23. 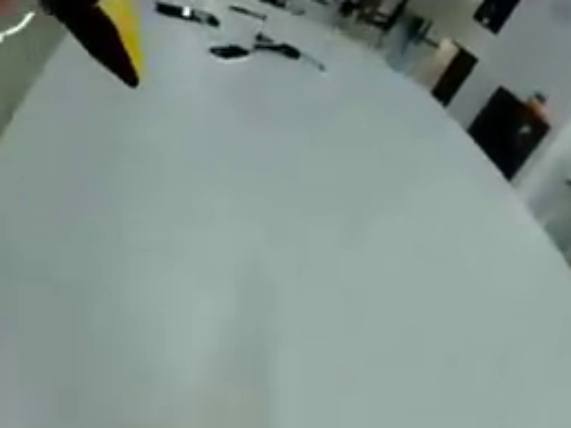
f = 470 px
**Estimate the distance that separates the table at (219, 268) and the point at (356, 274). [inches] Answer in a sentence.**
The real-world distance between the table at (219, 268) and the point at (356, 274) is approximately 6.9 inches.

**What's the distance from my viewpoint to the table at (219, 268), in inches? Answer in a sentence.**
The picture puts the table at (219, 268) at a depth of 17.4 inches.

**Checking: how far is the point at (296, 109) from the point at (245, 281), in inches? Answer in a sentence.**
The straight-line distance between the point at (296, 109) and the point at (245, 281) is 19.4 inches.

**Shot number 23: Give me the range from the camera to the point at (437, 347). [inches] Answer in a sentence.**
From the look of it, the point at (437, 347) is 19.9 inches from the camera.

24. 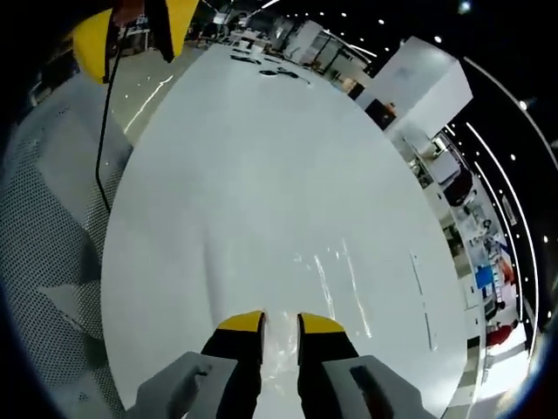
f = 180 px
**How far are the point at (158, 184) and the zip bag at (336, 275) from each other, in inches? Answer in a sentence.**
As the crow flies, the point at (158, 184) to the zip bag at (336, 275) is 10.4 inches.

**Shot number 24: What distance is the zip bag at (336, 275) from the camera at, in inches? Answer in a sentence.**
The zip bag at (336, 275) appears at a camera distance of 9.5 inches.

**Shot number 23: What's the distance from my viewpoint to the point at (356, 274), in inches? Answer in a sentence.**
Along the camera's viewing axis, the point at (356, 274) is 21.2 inches out.

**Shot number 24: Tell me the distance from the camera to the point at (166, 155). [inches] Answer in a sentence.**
The range from the camera to the point at (166, 155) is 8.3 inches.

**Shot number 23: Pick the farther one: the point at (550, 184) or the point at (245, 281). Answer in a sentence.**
Of the two, the point at (550, 184) and the point at (245, 281), the farther is the point at (550, 184).

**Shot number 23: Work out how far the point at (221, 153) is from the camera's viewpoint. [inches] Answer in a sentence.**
The camera is separated from the point at (221, 153) by 24.0 inches.

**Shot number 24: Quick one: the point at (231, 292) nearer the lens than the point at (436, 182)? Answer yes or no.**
yes

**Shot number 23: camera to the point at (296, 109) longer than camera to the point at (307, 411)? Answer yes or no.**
yes

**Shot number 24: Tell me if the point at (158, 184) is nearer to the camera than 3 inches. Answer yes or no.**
no

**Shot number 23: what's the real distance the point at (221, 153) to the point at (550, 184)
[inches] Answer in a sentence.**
From the point at (221, 153) to the point at (550, 184) it is 99.2 inches.

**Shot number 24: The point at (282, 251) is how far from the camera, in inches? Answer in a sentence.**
From where the picture was taken, the point at (282, 251) is about 8.8 inches away.

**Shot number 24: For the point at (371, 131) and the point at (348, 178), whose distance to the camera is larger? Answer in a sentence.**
Seen from the camera, of the point at (371, 131) and the point at (348, 178) the further one is the point at (371, 131).

